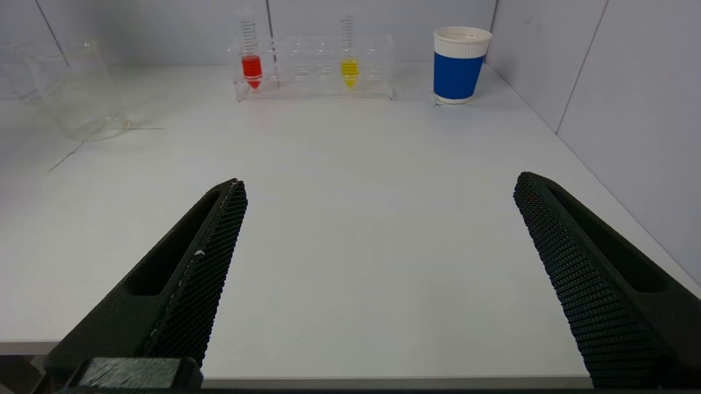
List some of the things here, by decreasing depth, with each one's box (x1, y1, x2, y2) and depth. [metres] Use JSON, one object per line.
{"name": "clear test tube rack", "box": [228, 36, 394, 102], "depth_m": 0.539}
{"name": "test tube", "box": [341, 4, 359, 90], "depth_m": 0.527}
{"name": "test tube", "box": [235, 7, 262, 89], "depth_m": 0.511}
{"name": "blue paper cup", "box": [433, 27, 492, 104], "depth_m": 0.463}
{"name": "clear plastic beaker", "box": [25, 40, 130, 142], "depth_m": 0.392}

